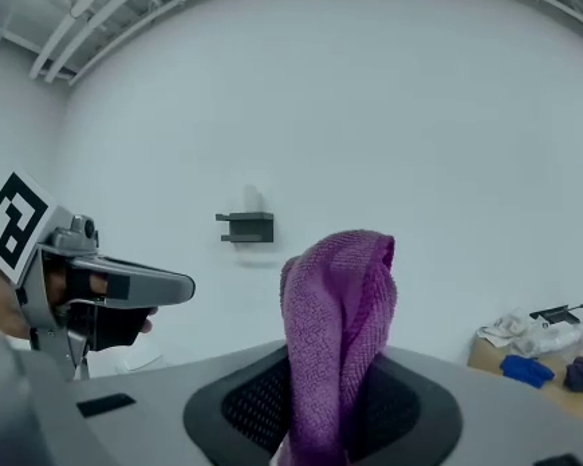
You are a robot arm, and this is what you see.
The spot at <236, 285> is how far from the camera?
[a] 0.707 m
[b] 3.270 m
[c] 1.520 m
[a]
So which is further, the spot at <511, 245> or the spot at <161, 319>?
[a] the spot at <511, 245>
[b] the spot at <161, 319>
[b]
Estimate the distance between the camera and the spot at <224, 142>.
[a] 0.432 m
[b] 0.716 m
[b]
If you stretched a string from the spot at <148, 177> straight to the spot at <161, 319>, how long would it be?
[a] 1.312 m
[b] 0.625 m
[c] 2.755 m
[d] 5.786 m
[b]
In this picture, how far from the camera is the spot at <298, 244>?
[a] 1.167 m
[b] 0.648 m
[b]
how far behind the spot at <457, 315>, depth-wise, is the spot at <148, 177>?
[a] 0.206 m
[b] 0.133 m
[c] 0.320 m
[c]
